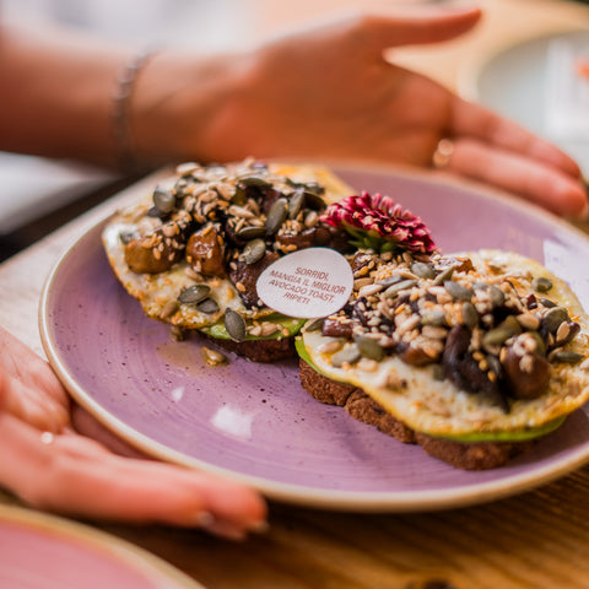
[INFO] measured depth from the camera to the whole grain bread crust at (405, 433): 12.6 inches.
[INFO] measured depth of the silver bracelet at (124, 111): 20.6 inches.
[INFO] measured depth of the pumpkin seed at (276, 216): 14.3 inches.
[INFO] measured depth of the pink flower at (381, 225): 13.8 inches.
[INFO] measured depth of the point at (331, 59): 19.2 inches.
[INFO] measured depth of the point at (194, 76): 20.8 inches.
